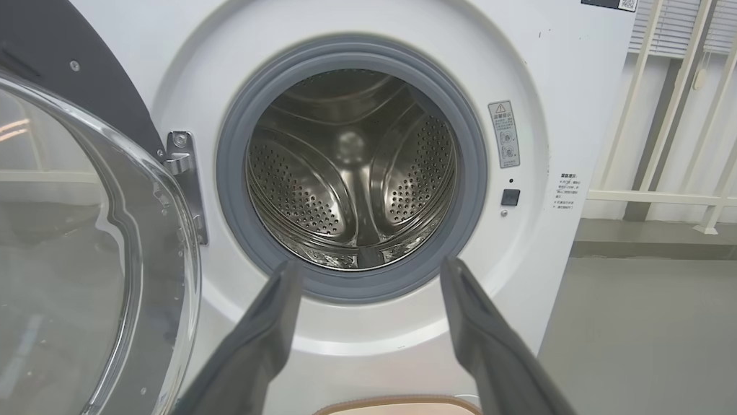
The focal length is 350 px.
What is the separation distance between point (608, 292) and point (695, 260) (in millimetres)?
480

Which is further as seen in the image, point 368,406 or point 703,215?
point 703,215

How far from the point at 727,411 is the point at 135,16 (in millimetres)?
1201

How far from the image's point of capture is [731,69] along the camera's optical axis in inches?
43.19

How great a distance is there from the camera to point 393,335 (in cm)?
52.1

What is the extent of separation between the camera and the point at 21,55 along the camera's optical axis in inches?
8.32

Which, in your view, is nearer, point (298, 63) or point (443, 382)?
point (298, 63)

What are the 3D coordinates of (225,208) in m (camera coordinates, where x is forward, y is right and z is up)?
(0.435, -0.177, -0.001)

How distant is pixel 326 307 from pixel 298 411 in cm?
18.7

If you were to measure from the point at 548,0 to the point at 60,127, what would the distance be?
449 millimetres

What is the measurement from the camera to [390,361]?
516 mm

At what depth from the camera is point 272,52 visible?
375mm

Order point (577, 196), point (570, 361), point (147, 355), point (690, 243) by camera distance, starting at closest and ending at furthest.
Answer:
point (147, 355)
point (577, 196)
point (570, 361)
point (690, 243)

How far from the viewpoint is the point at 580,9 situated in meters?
0.37

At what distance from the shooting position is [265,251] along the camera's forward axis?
46.5 cm

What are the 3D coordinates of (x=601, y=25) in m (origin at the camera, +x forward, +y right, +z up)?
(0.376, 0.256, 0.200)

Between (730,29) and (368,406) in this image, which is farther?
(730,29)

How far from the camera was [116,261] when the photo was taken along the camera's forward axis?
0.974 feet

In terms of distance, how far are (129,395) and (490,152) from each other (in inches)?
18.03

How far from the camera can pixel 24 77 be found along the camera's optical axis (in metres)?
0.21

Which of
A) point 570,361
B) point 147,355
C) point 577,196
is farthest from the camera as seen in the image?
point 570,361

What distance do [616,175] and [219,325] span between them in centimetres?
159.1

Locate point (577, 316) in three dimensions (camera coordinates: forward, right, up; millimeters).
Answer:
(998, 608, -317)
